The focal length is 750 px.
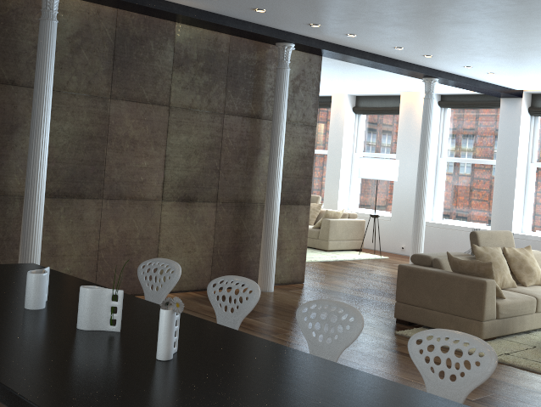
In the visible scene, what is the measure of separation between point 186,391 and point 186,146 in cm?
587

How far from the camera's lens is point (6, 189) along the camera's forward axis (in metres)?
6.86

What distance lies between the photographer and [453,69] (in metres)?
10.3

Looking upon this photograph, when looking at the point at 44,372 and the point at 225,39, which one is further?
the point at 225,39

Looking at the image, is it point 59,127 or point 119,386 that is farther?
point 59,127

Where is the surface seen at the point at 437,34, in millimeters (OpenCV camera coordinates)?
(1772, -1794, 7888)

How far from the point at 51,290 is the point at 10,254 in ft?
10.5

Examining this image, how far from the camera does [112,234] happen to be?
7657 millimetres

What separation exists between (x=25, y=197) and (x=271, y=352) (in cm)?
434

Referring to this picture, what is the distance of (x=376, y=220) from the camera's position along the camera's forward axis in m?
14.4

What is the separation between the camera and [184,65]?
8.05 m

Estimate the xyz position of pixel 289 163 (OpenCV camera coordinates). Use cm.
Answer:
(24, -49, 928)

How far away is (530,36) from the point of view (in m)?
7.61

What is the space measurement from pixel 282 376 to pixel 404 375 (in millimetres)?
3131

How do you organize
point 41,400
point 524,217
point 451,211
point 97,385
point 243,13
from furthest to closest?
point 451,211, point 524,217, point 243,13, point 97,385, point 41,400

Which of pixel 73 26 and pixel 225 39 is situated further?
pixel 225 39

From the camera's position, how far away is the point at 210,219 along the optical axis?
8511 mm

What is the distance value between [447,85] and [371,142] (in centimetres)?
370

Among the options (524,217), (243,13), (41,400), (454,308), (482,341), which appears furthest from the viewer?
(524,217)

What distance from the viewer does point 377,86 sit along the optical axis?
517 inches

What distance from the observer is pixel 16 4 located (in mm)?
6736

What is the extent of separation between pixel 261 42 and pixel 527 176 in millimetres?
5961

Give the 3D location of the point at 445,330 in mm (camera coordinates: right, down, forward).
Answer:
(760, 547, 3281)
